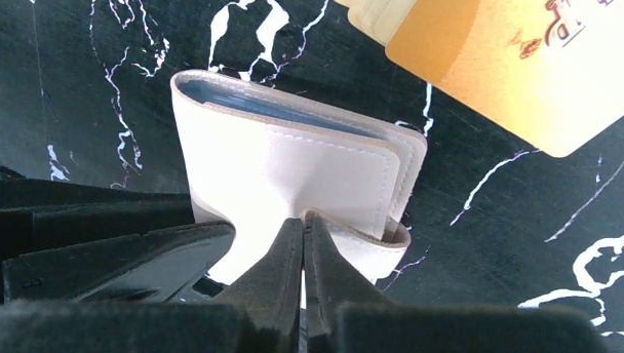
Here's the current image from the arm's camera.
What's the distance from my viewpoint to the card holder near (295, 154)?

Roughly 14cm.

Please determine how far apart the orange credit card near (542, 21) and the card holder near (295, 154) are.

Around 8cm, point to point.

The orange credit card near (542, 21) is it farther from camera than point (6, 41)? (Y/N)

N.

